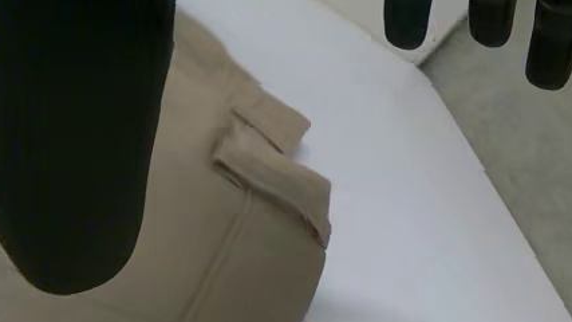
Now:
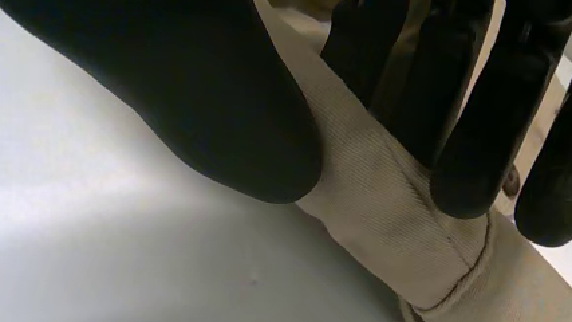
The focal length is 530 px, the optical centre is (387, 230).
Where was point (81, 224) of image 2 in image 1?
out of view
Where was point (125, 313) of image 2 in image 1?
out of view
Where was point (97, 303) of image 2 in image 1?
out of view
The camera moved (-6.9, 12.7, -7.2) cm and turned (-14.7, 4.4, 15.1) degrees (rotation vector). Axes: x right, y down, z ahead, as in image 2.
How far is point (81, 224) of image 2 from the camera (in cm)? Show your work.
In image 1: out of view, so can't triangulate
Estimated depth ≈ 14.0 cm
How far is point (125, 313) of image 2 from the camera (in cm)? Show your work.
In image 1: out of view, so can't triangulate
Estimated depth ≈ 13.0 cm
